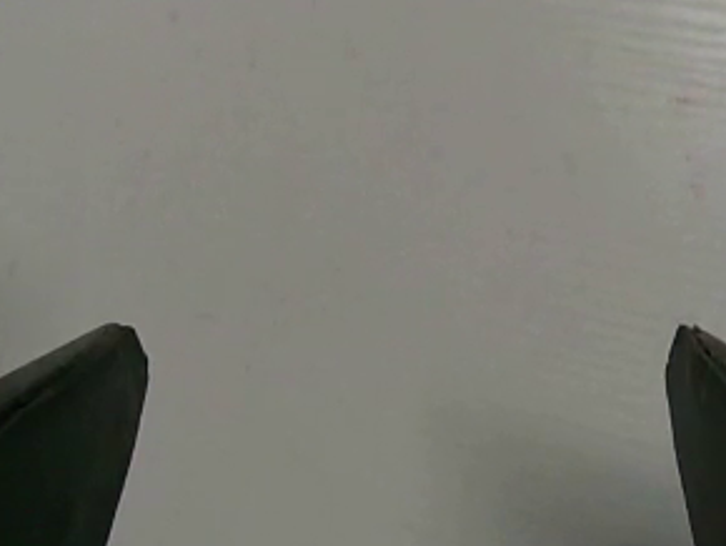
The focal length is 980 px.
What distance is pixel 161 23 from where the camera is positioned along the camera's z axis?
33.8cm

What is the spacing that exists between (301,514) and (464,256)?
0.10 metres

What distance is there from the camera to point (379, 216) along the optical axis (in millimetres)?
285

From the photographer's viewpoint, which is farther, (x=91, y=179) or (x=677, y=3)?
(x=91, y=179)

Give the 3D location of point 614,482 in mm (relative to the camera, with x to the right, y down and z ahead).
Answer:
(63, 52, 243)

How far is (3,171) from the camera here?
0.39 metres

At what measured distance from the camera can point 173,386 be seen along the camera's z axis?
0.34 metres

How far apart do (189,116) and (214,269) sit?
5.2 cm

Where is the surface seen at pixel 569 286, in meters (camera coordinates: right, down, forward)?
(0.053, 0.004, 0.250)

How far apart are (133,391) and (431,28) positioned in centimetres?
15.9

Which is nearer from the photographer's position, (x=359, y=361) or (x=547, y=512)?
(x=547, y=512)

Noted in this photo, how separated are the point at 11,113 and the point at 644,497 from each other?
0.28 metres

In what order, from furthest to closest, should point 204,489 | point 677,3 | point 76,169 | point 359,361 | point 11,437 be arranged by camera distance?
point 76,169 → point 204,489 → point 359,361 → point 677,3 → point 11,437

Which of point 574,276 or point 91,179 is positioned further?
point 91,179

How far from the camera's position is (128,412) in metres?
0.15

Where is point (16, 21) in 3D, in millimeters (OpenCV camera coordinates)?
(-133, -97, 386)

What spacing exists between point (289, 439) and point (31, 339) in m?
0.13

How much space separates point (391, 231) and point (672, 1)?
3.93 inches

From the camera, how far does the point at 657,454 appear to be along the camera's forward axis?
23.7cm

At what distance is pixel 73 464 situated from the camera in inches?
4.99

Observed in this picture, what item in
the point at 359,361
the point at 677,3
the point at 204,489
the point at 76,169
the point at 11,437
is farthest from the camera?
the point at 76,169

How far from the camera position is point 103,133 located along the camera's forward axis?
356 millimetres

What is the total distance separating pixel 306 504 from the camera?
11.90 inches
